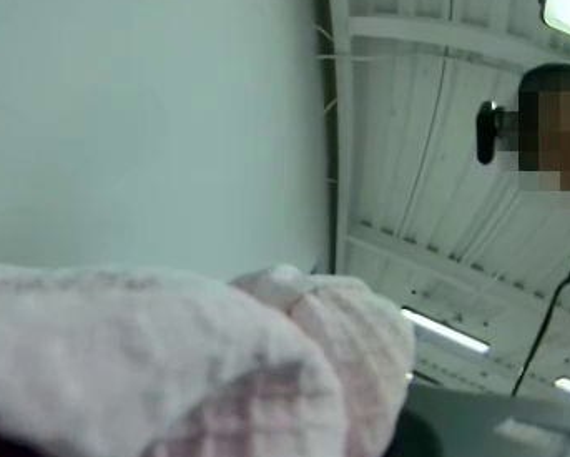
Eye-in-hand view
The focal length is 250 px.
Q1. Which one is more distant from the lens: pixel (436, 313) or pixel (57, 47)?
A1. pixel (436, 313)

Q2. Please verify whether the lens is less than 20 inches from pixel (138, 181).
A2. nope

Q3. Range to pixel (123, 25) (inches)? Digits only.
A3. 20.9

Q4. So how far away from us is pixel (173, 90) in this picture (inches)? Digits only.
A4. 29.8

Q5. What distance separates pixel (301, 240) from the camera (inches)? Digits only.
A5. 88.9

Q6. Give me the range from the camera to pixel (434, 55). Report lengths in inches. Digits only.
A6. 48.3

